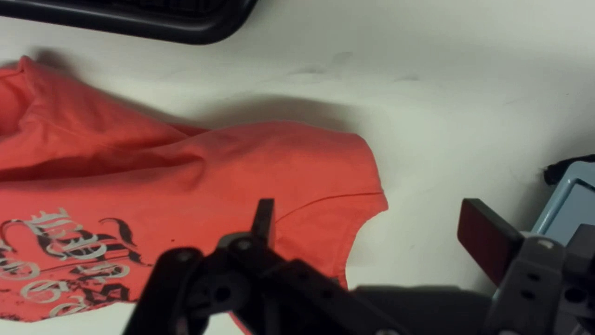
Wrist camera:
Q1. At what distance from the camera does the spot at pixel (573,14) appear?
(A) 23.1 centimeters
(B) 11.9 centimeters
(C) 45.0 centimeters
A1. A

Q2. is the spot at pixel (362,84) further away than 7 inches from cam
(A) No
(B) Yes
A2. B

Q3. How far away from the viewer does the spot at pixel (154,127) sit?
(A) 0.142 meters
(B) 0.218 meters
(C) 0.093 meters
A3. B

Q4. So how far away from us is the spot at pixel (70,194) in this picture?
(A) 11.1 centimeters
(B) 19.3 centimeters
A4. B

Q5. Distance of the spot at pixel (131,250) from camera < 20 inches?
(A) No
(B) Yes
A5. B

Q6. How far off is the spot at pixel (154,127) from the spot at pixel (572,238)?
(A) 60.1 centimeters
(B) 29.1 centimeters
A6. B

